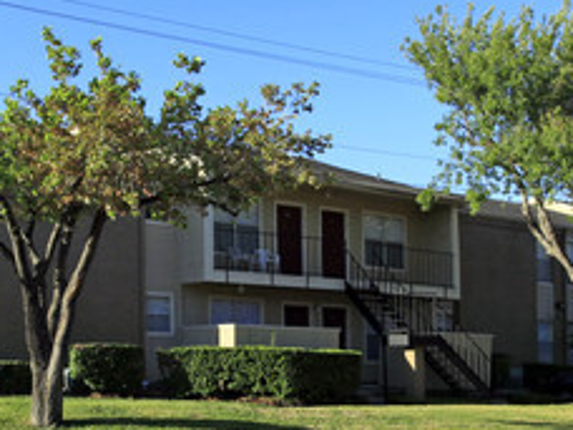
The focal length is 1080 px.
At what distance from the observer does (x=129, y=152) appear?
634 inches

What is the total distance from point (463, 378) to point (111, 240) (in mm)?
10923

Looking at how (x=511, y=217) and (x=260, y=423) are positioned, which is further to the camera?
(x=511, y=217)

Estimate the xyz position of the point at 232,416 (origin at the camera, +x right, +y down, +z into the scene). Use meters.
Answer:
(-1.02, 3.80, 20.23)

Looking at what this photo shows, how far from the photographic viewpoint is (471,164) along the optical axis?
2899 centimetres

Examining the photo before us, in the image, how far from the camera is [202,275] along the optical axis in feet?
92.5

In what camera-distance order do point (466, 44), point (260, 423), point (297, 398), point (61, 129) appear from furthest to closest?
1. point (466, 44)
2. point (297, 398)
3. point (260, 423)
4. point (61, 129)

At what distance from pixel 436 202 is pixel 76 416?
17560 millimetres

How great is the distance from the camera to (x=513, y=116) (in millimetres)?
28941

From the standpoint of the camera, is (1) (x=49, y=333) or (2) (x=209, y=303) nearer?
(1) (x=49, y=333)

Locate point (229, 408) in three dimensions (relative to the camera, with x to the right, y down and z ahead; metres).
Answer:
(-1.14, 3.92, 21.66)

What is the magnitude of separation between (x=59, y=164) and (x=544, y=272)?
87.3 ft

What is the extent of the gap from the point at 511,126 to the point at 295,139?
43.9 feet

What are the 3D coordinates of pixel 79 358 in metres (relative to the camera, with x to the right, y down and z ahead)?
(-4.76, 3.30, 24.72)

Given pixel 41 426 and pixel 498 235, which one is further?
pixel 498 235

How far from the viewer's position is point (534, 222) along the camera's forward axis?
112 ft

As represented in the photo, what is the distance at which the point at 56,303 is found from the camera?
17.9 metres

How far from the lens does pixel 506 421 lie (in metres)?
23.0

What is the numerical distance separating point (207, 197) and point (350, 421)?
5.87 metres

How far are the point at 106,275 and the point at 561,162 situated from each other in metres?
11.8

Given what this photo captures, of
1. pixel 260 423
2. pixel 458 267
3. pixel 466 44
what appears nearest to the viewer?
pixel 260 423

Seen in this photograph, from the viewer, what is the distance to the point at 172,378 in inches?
1024

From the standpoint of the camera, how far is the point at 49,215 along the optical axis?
57.3ft
